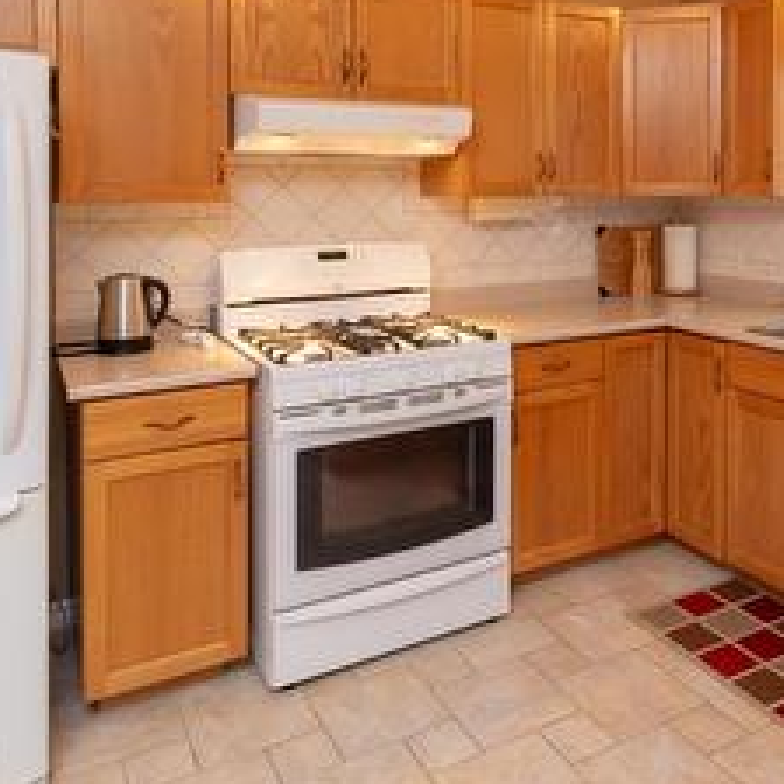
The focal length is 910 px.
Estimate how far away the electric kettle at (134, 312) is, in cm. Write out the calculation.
Opposite edges: (134, 272), (134, 352)
Real span: about 23.7 cm
Span in pixels = 352 - 272 = 80 px
Distance = focal length * real span / span in pixels = 910 * 23.7 / 80 = 269.6 cm
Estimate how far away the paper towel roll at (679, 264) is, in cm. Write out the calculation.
Opposite edges: (679, 224), (679, 296)
Real span: about 31.4 cm
Span in pixels = 296 - 224 = 72 px
Distance = focal length * real span / span in pixels = 910 * 31.4 / 72 = 396.9 cm
